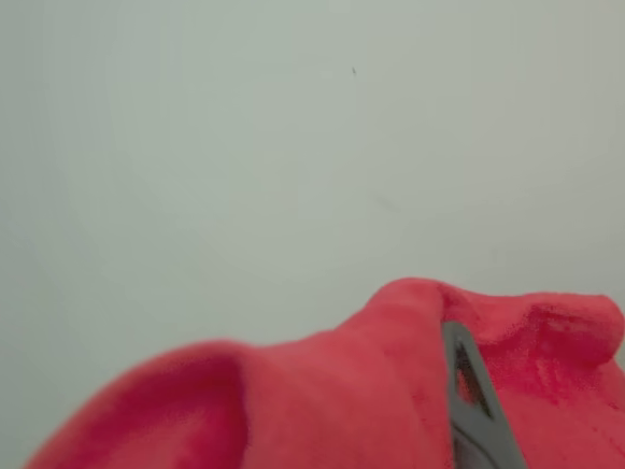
Checking: how far is the point at (x=22, y=302) from my camera right now? (Unit: millimeters) Answer in a sentence.
By my estimate, the point at (x=22, y=302) is 746 mm from the camera.
Does the point at (x=500, y=232) sit beyond the 850 mm mark from the camera? Answer yes or no.
no
How far from the camera would you say the point at (x=282, y=289) is? (Unit: millimeters) Answer in a sentence.
The estimated depth of the point at (x=282, y=289) from the camera is 716 mm.
If I drew a straight line from the point at (x=164, y=331) to the point at (x=22, y=302), how long would it be? (Unit: millimeters) Answer in a sentence.
The vector from the point at (x=164, y=331) to the point at (x=22, y=302) has a length of 173 mm.
the depth at the point at (x=164, y=331)? (Unit: millimeters) Answer in a sentence.
By my estimate, the point at (x=164, y=331) is 744 mm from the camera.
The point at (x=153, y=279) is how far from the camera? (Unit: millimeters) Answer in a sentence.
The camera is separated from the point at (x=153, y=279) by 725 mm.
What's the z-distance of the point at (x=165, y=134) from the camera? (Unit: millimeters) Answer in a sentence.
Relative to the camera, the point at (x=165, y=134) sits at a depth of 676 mm.
What's the depth of the point at (x=15, y=365) in this frame? (Unit: millimeters) Answer in a sentence.
Along the camera's viewing axis, the point at (x=15, y=365) is 772 mm out.
